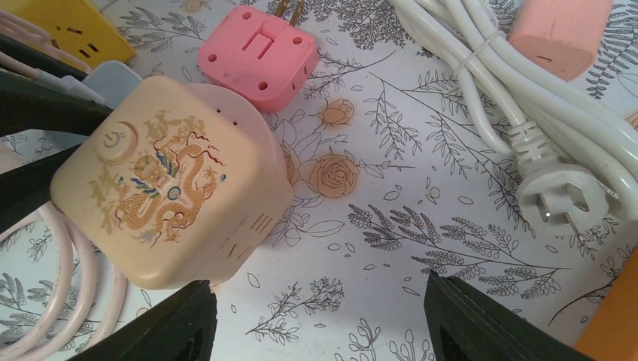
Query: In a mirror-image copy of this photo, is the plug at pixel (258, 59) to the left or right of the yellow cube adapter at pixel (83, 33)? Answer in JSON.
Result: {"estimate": "left"}
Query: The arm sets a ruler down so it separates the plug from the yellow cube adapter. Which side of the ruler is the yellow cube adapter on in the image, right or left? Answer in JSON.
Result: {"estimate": "left"}
